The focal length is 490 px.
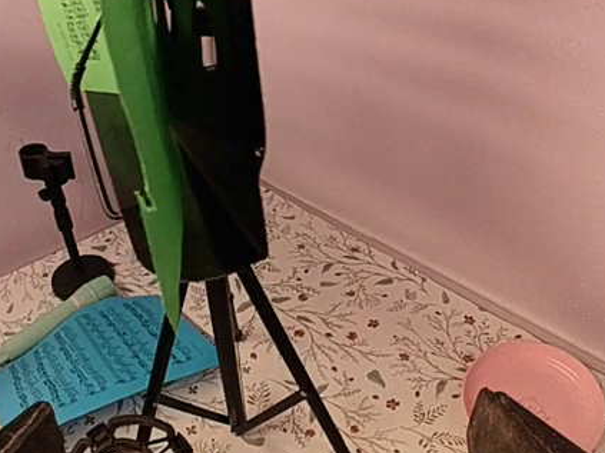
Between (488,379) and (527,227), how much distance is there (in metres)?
0.216

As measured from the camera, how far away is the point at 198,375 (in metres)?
0.617

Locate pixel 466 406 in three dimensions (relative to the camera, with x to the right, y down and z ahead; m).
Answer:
(0.208, 0.227, 0.564)

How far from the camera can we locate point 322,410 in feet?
1.447

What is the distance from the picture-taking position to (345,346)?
2.178ft

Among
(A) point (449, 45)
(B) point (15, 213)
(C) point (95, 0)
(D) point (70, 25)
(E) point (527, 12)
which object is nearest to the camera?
(C) point (95, 0)

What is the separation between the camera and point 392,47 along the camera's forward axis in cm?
68.0

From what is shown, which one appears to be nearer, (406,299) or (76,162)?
(406,299)

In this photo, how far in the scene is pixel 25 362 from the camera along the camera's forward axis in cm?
55.9

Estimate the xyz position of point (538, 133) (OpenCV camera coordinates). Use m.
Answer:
(0.308, -0.114, 0.575)

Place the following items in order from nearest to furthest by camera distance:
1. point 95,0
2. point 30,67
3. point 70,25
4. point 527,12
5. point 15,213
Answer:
point 95,0
point 70,25
point 527,12
point 30,67
point 15,213

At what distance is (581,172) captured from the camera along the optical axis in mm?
551

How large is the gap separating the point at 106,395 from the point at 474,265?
0.563 m

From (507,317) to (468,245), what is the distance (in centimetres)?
12.9

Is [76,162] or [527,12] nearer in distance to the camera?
[527,12]

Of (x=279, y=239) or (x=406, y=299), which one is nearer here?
(x=406, y=299)

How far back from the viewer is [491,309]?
71.1cm

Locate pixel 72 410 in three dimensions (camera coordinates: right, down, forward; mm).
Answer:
(-274, 230, 519)

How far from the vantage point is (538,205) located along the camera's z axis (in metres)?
0.616

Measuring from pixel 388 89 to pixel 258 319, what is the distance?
1.303ft

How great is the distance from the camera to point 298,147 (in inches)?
36.48

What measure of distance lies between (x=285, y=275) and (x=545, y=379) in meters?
0.431

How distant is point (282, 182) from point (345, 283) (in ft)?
1.047
